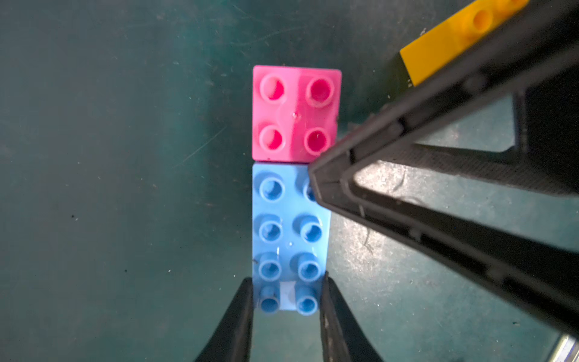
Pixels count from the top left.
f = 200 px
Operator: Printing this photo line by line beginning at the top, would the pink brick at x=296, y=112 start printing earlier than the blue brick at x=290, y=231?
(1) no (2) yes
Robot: (2)
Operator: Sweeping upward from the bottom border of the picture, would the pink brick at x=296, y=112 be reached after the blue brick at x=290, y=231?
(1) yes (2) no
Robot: (1)
